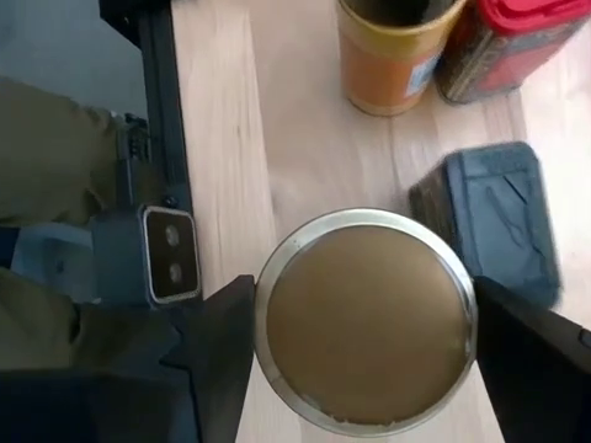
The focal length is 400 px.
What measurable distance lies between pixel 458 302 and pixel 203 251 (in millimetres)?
159

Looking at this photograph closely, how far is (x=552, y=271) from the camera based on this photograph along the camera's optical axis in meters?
0.122

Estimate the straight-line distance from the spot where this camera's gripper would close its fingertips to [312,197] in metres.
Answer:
0.115

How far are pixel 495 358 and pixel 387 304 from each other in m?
0.027

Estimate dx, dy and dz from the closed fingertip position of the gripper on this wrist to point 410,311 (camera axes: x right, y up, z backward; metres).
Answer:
(0.008, -0.003, 0.013)

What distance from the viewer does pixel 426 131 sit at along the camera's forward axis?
0.686ft

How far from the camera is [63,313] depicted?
640 millimetres

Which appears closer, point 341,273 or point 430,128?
point 341,273

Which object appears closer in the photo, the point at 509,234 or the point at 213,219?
the point at 509,234

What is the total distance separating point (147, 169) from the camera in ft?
0.679

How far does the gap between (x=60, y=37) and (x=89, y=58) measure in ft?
0.361

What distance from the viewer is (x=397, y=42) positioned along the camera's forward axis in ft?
0.440

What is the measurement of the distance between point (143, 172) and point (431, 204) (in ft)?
0.450

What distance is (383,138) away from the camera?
0.213 m

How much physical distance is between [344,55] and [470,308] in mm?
123

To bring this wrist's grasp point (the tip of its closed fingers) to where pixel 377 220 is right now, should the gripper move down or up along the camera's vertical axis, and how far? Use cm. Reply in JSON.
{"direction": "up", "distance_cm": 1.9}

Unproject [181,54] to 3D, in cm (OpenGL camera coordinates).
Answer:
(-6.4, 9.5, -23.4)

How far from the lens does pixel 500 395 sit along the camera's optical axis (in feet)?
0.274

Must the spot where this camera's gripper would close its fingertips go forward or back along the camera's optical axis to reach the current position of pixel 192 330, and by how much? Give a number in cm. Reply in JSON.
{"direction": "back", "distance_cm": 3.5}

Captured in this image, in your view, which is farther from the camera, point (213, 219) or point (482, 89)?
point (213, 219)

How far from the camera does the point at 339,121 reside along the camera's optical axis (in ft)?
0.713

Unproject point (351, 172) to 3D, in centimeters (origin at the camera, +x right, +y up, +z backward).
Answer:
(3.1, 2.6, -21.5)

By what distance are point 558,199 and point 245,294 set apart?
7.24 inches

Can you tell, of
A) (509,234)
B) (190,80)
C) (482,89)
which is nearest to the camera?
(509,234)

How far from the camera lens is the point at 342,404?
0.095 meters

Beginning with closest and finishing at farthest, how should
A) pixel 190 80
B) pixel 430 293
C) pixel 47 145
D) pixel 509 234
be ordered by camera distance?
pixel 430 293
pixel 509 234
pixel 190 80
pixel 47 145

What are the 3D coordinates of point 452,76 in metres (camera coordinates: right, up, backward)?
(0.074, 0.068, -0.182)
